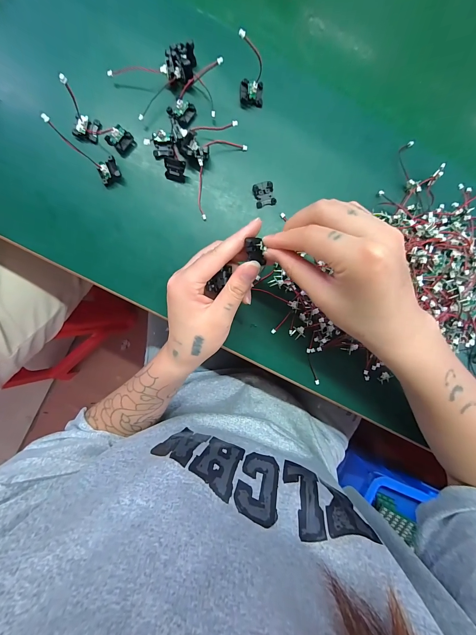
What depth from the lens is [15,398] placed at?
1.07 metres

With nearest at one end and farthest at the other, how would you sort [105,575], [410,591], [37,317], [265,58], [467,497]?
[105,575]
[410,591]
[467,497]
[265,58]
[37,317]

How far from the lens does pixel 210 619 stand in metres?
0.14

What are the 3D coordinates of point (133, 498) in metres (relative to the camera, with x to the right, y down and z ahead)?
(-0.079, 0.137, 0.197)

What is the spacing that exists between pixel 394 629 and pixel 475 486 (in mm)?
161

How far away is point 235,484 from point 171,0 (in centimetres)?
48.1

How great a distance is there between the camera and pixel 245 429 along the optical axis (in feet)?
1.15

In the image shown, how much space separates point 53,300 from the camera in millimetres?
453

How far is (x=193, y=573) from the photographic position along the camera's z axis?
15.6 centimetres

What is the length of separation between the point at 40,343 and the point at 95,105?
0.42 meters

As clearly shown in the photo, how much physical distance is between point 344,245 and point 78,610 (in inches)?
9.52

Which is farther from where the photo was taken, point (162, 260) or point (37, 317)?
point (37, 317)

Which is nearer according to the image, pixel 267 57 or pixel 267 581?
pixel 267 581

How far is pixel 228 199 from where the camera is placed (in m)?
0.28

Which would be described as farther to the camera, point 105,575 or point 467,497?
point 467,497

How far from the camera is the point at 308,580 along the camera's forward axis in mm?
173

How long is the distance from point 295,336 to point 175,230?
0.572ft

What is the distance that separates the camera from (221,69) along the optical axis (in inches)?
10.71

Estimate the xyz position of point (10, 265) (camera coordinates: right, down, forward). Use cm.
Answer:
(-35.5, -8.1, 40.4)

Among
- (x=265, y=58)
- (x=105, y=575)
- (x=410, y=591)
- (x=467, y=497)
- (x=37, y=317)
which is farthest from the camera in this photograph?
(x=37, y=317)

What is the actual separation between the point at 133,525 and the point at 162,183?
0.30 metres

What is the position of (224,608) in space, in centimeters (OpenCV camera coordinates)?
(-0.7, 15.8, 14.1)

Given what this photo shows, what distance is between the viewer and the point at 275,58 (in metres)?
0.27
